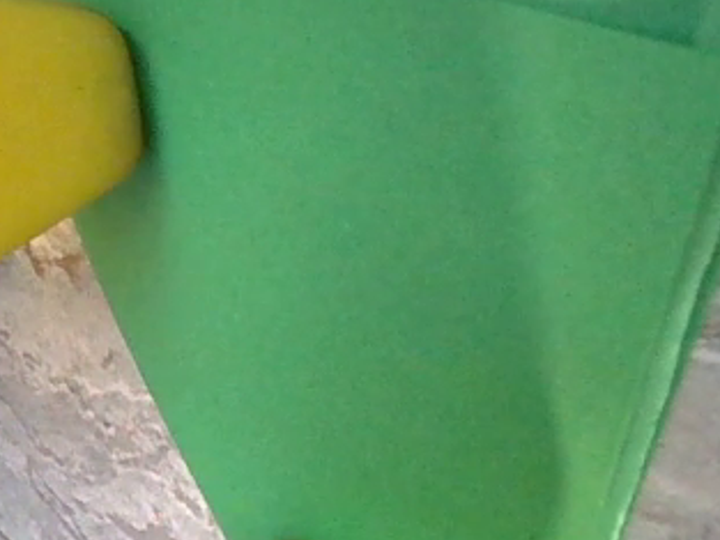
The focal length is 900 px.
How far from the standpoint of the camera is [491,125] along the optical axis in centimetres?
6.2

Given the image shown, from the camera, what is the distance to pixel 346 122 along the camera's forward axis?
0.070 m

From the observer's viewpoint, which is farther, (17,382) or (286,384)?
(17,382)

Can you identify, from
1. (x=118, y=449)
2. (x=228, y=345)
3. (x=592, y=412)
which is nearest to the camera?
(x=592, y=412)

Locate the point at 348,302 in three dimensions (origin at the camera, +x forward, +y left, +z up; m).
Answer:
(0.076, 0.001, -0.003)

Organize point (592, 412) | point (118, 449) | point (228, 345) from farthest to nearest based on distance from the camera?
point (118, 449)
point (228, 345)
point (592, 412)

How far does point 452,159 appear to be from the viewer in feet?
0.214

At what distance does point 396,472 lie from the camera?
78 mm

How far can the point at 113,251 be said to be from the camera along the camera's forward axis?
95 millimetres

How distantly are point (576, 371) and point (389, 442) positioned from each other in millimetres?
20

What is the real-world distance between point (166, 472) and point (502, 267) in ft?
0.182

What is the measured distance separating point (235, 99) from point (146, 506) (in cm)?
5.6

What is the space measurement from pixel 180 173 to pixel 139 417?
0.034 metres

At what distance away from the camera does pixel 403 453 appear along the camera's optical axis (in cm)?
7.7

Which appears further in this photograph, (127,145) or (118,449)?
(118,449)

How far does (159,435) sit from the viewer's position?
0.102m

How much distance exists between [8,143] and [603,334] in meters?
0.049

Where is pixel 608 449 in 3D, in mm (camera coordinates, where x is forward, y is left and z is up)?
(65, -17, -13)

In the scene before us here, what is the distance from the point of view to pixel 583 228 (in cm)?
6.1

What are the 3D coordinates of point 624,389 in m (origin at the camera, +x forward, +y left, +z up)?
(0.063, -0.018, -0.008)

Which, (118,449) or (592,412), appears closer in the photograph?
(592,412)

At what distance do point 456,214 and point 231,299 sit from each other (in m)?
0.028

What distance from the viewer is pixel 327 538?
0.087 meters
